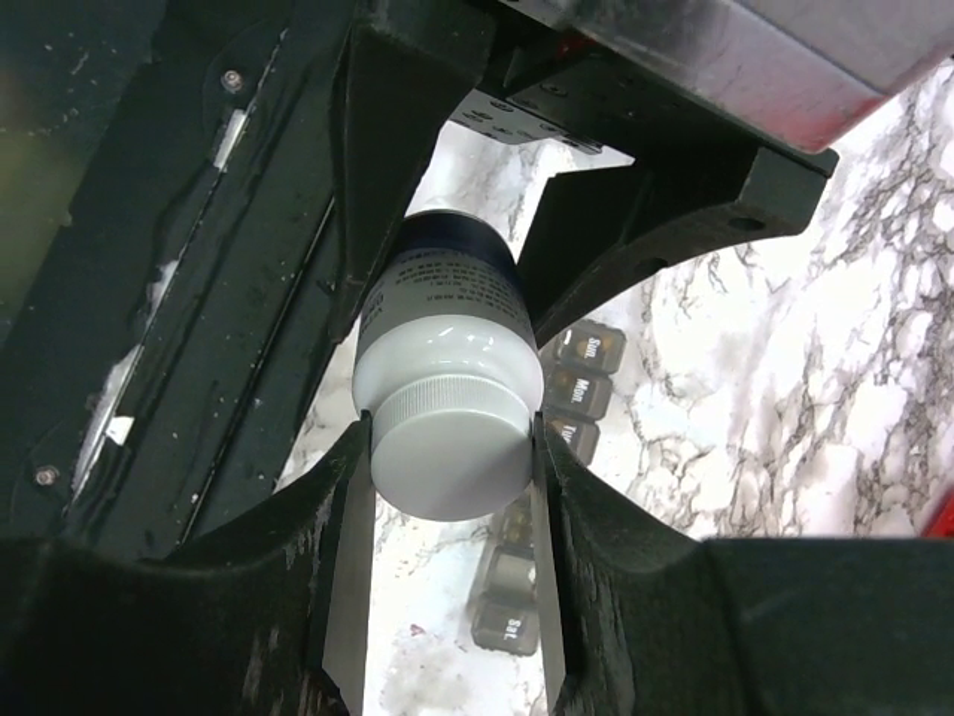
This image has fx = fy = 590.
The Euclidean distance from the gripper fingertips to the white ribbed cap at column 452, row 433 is 2.0 cm.
